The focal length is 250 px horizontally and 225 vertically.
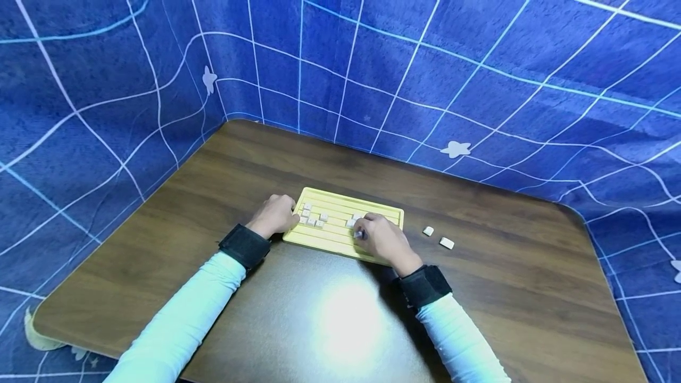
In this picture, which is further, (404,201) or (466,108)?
(404,201)

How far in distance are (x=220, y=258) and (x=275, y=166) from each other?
11.98 inches

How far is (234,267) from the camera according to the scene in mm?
369

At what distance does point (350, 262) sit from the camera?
1.630 ft

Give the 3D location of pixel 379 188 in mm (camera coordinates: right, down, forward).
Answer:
(79, -8, 624)

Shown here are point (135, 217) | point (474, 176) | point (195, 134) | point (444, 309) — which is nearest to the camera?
point (444, 309)

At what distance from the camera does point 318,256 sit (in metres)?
0.493

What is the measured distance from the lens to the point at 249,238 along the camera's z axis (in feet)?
1.261

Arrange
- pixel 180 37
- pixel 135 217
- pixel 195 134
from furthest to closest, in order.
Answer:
pixel 195 134 > pixel 135 217 > pixel 180 37

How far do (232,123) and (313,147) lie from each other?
0.812ft

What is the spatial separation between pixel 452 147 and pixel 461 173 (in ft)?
0.397

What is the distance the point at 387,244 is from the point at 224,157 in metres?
0.455

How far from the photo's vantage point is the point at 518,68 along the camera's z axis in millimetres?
385

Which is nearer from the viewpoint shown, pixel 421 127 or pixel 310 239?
pixel 310 239

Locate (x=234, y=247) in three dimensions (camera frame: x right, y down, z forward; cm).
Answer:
(-16.7, 9.1, 37.4)

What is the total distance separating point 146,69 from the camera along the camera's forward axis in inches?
13.69

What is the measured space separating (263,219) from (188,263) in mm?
167

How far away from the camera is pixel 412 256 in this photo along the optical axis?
0.415 metres

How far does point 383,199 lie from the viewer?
600 millimetres

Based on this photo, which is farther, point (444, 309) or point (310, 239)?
point (310, 239)

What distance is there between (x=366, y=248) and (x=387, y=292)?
0.344 ft

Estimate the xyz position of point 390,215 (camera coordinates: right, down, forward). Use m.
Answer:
(0.097, 0.060, 0.571)

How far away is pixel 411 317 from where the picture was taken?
0.455 metres
